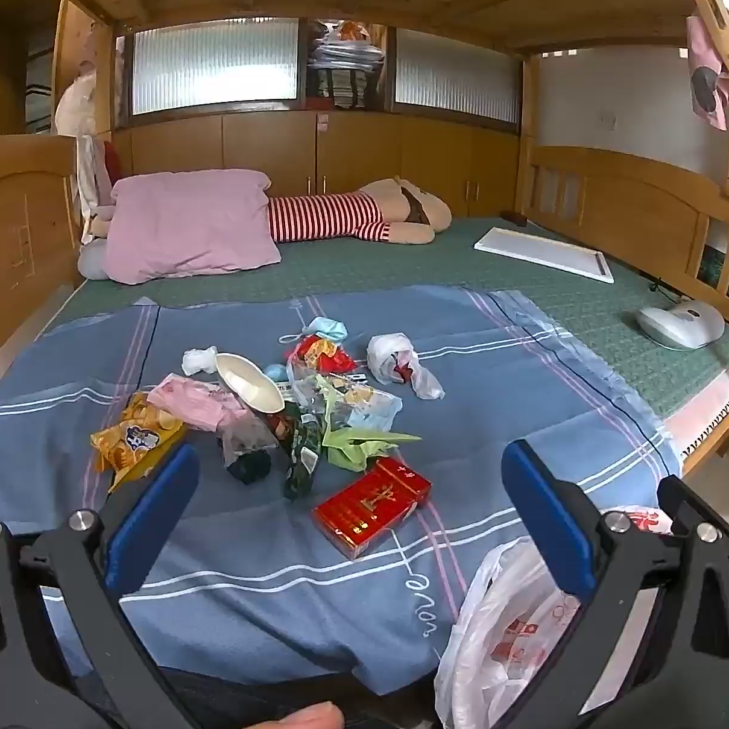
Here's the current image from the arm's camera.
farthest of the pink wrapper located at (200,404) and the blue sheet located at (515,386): blue sheet
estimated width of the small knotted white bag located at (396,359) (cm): 6
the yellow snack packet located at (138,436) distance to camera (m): 0.34
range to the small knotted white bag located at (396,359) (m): 0.50
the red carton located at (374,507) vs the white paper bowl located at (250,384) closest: red carton
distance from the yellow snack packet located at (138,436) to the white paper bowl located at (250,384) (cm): 14
